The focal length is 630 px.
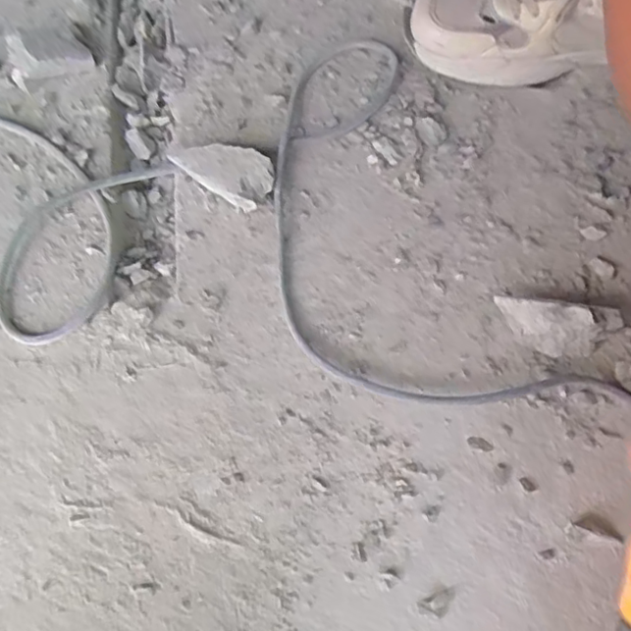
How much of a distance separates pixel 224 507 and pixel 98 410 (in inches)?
4.81

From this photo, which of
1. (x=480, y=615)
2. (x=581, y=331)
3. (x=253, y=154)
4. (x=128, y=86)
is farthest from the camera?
(x=128, y=86)

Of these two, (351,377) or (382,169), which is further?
(382,169)

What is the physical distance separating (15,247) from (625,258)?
501 mm

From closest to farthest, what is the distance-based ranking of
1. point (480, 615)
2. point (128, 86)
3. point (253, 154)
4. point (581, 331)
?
point (480, 615), point (581, 331), point (253, 154), point (128, 86)

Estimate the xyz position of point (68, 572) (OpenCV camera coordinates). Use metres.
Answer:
(-0.168, 0.175, 0.423)

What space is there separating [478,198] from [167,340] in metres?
0.28

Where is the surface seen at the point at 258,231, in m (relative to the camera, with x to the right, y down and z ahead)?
(-0.048, -0.070, 0.530)

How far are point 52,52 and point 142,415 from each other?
35.2 centimetres

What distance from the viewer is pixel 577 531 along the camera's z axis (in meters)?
0.41

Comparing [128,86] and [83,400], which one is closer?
[83,400]

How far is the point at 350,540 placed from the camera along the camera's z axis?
0.42 m

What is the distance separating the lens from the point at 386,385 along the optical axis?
0.46 meters

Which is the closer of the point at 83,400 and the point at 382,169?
the point at 83,400

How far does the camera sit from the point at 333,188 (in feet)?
1.77

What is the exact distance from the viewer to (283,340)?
0.49 m

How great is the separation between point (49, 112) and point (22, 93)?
0.03 m

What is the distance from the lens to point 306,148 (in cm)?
55.7

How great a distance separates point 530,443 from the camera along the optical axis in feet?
1.46

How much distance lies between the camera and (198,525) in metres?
0.43

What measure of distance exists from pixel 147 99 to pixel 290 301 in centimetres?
27.2

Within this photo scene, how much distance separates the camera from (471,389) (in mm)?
464

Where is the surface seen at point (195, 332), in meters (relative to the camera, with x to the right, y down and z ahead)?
(-0.094, 0.013, 0.493)
